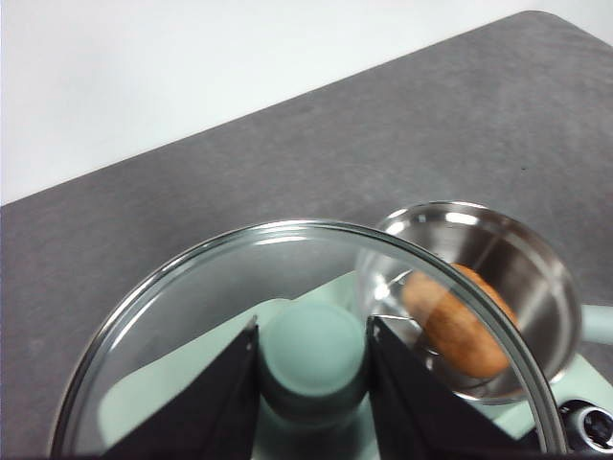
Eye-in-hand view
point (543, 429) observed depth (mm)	144
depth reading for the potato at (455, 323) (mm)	286
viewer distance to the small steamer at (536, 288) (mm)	323
